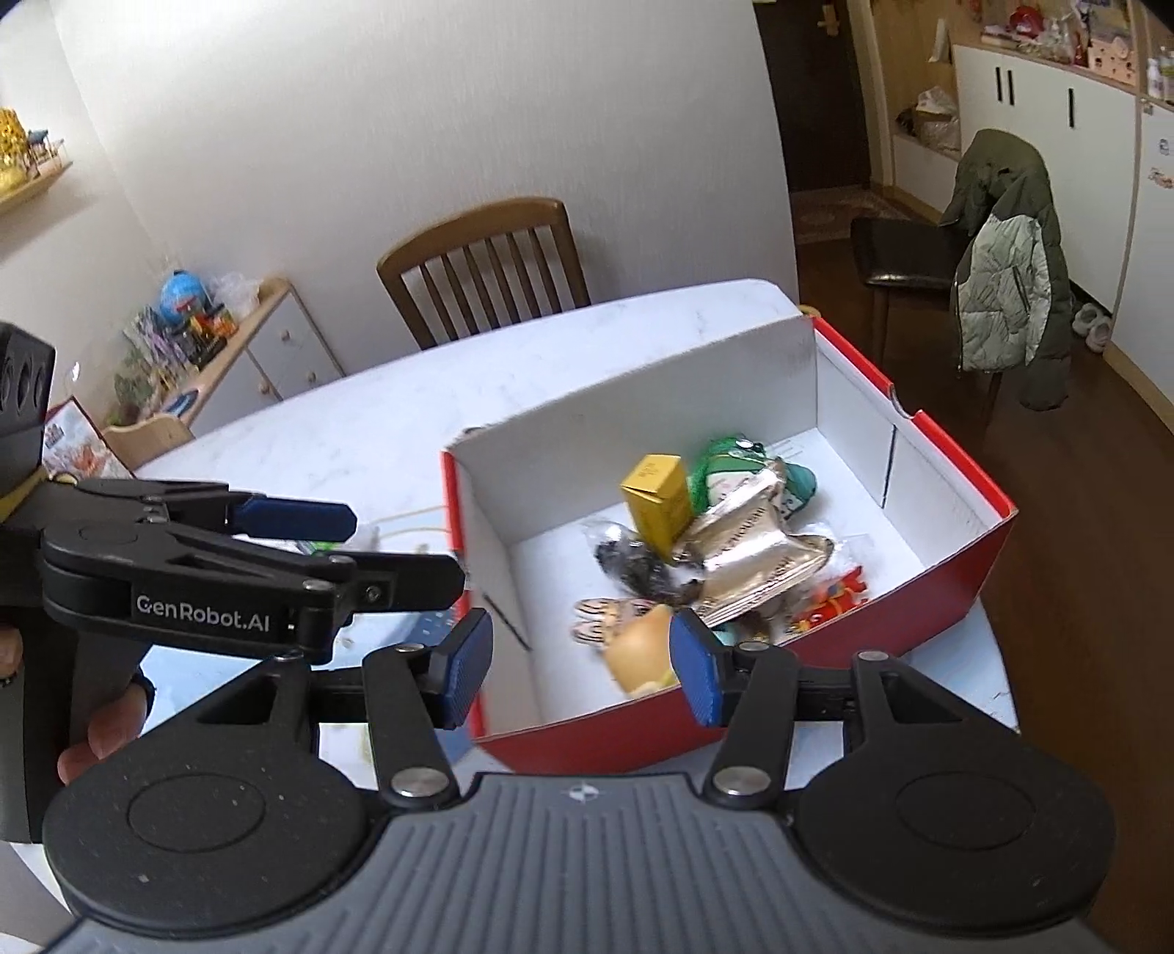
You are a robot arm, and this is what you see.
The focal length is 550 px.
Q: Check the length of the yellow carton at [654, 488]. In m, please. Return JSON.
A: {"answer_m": 0.056}
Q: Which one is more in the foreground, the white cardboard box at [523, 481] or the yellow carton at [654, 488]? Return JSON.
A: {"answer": "yellow carton"}
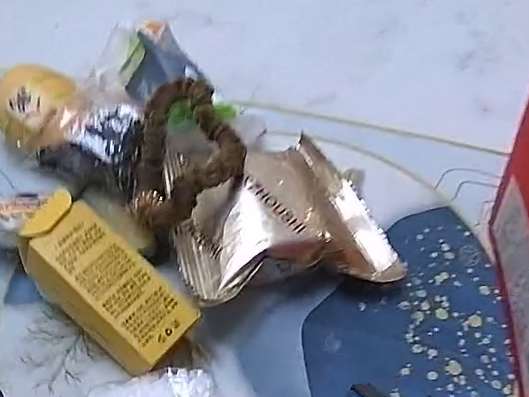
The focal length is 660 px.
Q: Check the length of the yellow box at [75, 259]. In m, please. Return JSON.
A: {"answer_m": 0.077}
